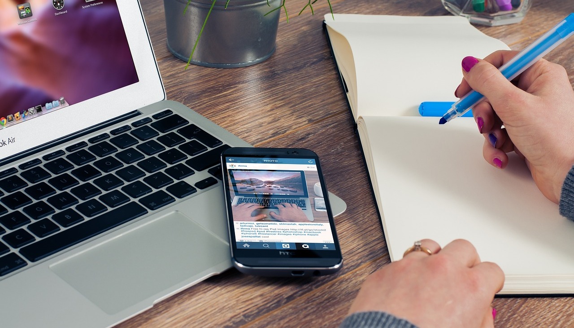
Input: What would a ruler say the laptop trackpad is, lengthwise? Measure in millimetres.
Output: 105
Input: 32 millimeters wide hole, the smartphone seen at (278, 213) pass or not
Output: No
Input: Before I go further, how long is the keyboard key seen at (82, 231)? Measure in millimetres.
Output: 85
